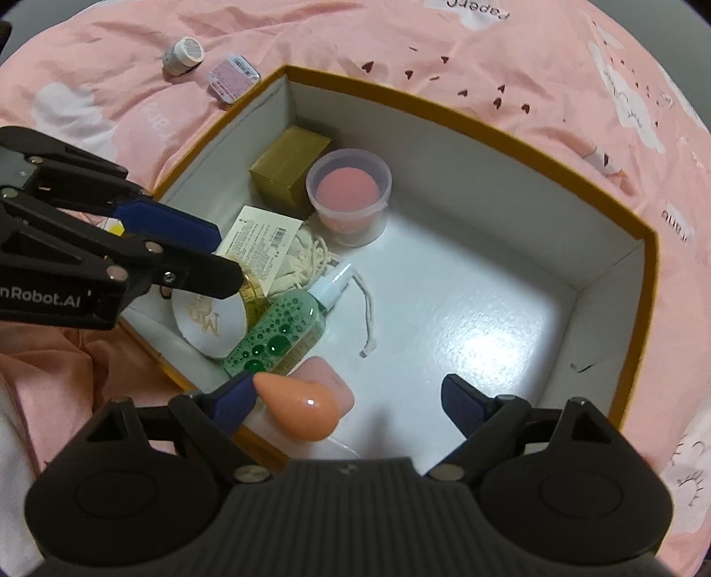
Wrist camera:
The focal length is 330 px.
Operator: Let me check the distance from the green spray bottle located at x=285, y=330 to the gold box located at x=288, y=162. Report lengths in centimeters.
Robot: 12.6cm
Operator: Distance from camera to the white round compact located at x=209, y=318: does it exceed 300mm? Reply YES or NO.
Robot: NO
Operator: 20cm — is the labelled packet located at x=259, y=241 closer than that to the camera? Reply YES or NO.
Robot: NO
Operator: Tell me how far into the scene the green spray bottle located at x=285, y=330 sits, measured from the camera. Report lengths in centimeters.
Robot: 21.0cm
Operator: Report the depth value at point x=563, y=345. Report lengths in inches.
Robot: 8.8in
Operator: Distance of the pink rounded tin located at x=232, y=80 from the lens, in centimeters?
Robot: 27.0cm
